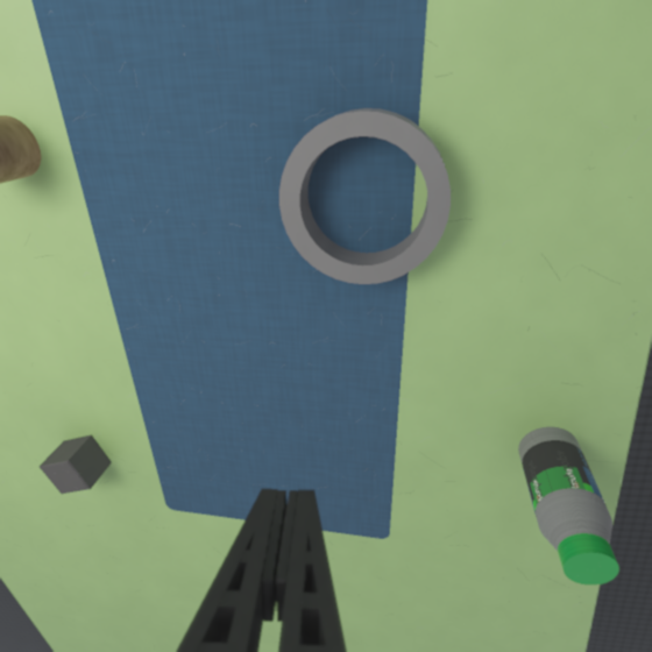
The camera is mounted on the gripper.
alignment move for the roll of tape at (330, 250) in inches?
0.3 in right and 1.4 in up
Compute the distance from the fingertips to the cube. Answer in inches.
Approximately 15.2 in
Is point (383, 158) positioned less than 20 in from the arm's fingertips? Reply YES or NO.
YES
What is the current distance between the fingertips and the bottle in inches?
Approximately 9.8 in
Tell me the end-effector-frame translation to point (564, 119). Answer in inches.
5.4 in right, 4.4 in up and 7.2 in forward
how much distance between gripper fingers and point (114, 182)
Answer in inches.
Approximately 11.2 in
